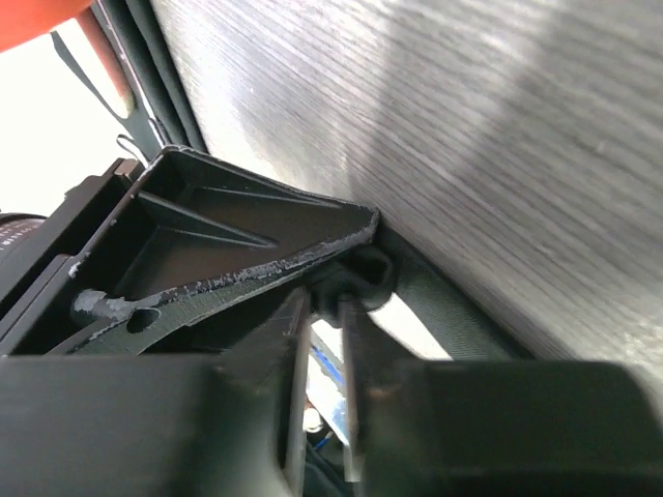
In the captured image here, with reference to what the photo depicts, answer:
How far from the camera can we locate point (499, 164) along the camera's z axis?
0.285 feet

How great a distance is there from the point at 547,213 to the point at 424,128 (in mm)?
35

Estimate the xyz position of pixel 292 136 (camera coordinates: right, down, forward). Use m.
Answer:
(-0.016, -0.045, 0.164)

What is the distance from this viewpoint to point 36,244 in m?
0.125

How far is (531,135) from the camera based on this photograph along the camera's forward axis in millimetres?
77

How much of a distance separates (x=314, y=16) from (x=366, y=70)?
22 millimetres

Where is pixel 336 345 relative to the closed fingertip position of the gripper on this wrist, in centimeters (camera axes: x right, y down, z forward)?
(0.5, 6.1, 18.2)

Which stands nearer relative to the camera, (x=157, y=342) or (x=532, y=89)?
(x=532, y=89)

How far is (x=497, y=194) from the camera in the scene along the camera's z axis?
0.093 metres

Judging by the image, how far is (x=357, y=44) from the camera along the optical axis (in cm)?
10.1

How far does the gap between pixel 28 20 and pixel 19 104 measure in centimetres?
50.7

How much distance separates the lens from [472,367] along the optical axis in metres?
0.035

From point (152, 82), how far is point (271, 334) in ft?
0.727

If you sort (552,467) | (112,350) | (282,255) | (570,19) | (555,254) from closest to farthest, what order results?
1. (552,467)
2. (570,19)
3. (555,254)
4. (112,350)
5. (282,255)

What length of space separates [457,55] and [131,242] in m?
0.114

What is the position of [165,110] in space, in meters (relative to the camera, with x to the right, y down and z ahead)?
(-0.112, -0.092, 0.268)

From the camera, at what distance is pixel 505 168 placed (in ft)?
0.284

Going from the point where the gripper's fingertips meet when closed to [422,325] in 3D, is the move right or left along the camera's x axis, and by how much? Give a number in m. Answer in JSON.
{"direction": "right", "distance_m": 0.040}

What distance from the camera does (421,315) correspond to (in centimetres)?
15.5

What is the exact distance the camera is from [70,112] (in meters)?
0.677

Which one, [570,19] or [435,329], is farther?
[435,329]

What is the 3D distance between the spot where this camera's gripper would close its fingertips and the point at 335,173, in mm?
46

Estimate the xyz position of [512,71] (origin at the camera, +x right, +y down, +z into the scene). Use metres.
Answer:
(0.032, -0.032, 0.072)

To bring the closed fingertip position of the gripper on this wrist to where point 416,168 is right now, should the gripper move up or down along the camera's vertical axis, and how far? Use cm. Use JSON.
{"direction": "up", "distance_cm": 4.0}

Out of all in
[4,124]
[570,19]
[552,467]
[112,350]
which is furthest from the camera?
[4,124]

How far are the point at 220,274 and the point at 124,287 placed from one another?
34 millimetres

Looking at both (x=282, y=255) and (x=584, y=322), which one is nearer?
(x=584, y=322)
